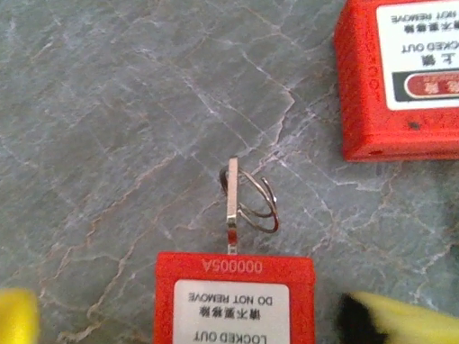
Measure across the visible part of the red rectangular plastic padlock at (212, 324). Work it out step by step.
Actual size ≈ 3.7 cm
Edges: (154, 324), (313, 324)
Size in the image = 313 − 154 = 159 px
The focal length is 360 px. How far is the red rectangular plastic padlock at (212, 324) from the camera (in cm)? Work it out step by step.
Distance = focal length × actual size ÷ size in the image = 360 × 3.7 ÷ 159 = 8.4 cm
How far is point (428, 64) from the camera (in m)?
0.090
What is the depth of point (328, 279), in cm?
10.1
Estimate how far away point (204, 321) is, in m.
0.084
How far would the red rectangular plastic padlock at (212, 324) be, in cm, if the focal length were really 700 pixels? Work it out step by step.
Distance = focal length × actual size ÷ size in the image = 700 × 3.7 ÷ 159 = 16.3 cm
